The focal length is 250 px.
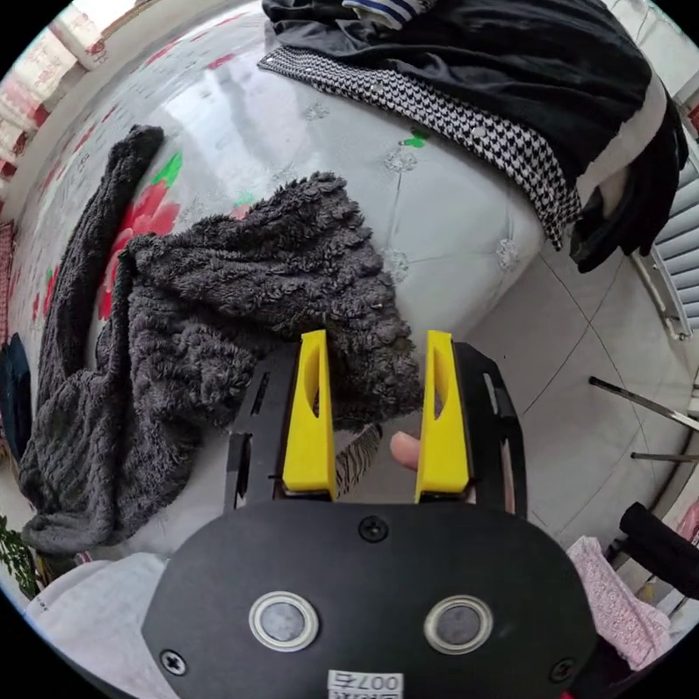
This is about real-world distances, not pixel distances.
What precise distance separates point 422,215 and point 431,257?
44 mm

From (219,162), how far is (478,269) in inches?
13.25

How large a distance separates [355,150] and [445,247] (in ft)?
0.487

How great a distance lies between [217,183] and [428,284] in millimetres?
278

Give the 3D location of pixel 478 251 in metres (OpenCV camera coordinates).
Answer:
(0.114, -0.087, 0.191)

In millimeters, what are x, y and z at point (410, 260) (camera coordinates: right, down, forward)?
(51, -76, 197)

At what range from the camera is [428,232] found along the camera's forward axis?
0.646ft

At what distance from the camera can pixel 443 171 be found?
198 mm

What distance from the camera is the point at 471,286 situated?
0.191 metres

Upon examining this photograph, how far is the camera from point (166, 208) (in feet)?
0.820

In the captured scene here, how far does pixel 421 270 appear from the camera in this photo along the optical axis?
195 millimetres

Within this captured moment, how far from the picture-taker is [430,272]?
19.4 centimetres

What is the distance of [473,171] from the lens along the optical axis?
19.4 cm

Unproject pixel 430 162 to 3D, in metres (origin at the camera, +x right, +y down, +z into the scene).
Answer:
(0.081, -0.193, 0.201)

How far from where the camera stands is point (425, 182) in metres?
0.200

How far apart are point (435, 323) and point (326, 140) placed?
0.240m

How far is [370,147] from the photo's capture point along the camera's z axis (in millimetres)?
212

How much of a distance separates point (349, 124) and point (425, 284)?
8.73 inches
